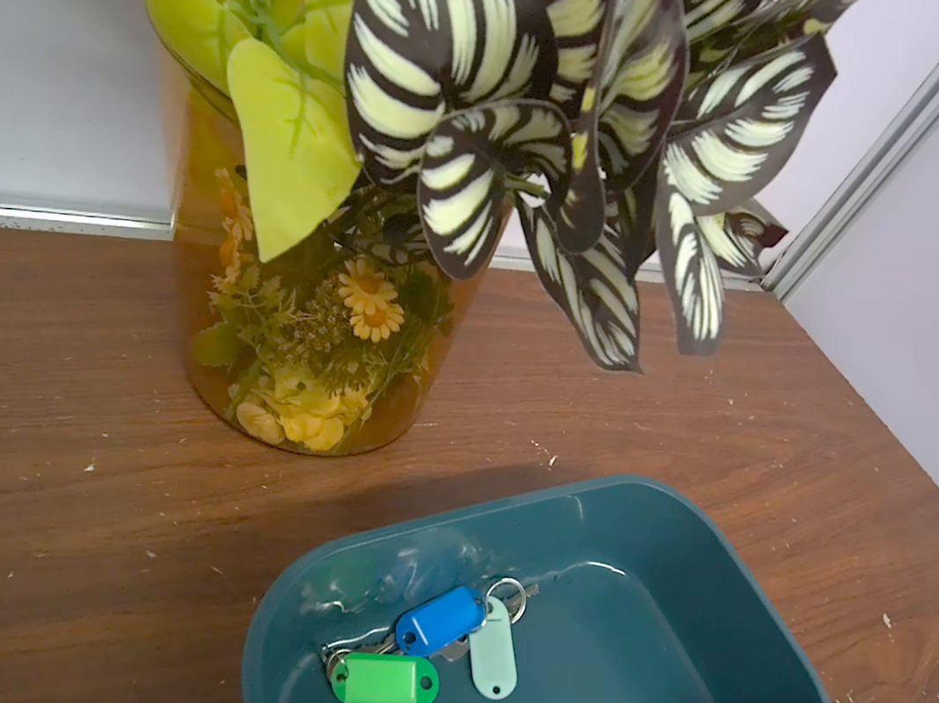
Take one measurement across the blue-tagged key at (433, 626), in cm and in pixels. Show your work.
Physical span ~ 4.5 cm
Edges: (397, 645), (482, 602)
Span in the image = sqrt((482 - 397)**2 + (645 - 602)**2) = 95 px
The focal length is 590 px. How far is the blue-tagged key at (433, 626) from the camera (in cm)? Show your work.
Distance from the camera = focal length * physical span / span in the image = 590 * 4.5 / 95 = 27.9 cm
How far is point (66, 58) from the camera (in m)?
0.321
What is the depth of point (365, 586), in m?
0.256
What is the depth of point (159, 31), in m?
0.160
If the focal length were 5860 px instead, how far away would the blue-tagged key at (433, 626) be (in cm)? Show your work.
Distance from the camera = focal length * physical span / span in the image = 5860 * 4.5 / 95 = 277.6 cm
